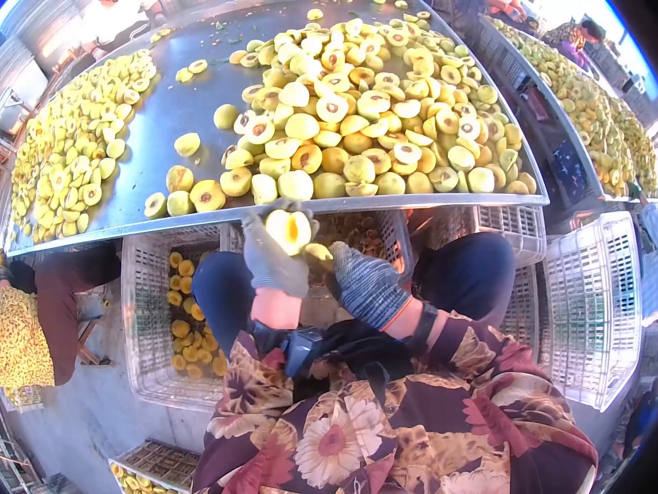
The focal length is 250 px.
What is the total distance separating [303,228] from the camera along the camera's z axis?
13.38 inches

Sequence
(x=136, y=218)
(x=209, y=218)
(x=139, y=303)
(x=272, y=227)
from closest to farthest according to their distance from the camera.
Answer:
(x=272, y=227) < (x=209, y=218) < (x=136, y=218) < (x=139, y=303)

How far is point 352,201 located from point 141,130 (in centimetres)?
64.3

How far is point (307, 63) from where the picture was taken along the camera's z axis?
467 millimetres

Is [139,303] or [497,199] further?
[139,303]

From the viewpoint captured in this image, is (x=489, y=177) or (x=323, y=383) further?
(x=489, y=177)

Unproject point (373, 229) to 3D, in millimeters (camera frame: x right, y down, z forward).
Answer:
(143, -55, 798)

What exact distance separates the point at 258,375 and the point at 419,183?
0.421m

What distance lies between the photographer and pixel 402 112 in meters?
0.467

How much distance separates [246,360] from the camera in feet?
0.932

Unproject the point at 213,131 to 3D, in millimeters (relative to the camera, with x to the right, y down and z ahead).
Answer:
(-267, -274, 507)

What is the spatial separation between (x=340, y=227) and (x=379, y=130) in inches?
16.82

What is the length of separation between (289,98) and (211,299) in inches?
15.98

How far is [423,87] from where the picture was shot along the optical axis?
1.542ft

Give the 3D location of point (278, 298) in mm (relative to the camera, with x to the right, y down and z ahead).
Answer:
(-59, 61, 292)

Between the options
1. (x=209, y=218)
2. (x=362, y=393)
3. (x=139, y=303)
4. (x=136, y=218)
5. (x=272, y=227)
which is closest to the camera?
(x=362, y=393)

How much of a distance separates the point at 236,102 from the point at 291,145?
0.269 metres

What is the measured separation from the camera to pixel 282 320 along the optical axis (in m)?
0.298

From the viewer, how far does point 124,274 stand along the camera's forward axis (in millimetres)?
549

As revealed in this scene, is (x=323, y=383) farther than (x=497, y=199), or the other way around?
(x=497, y=199)

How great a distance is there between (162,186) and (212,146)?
0.497 ft

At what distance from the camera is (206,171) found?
1.610 feet

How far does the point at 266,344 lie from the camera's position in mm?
285
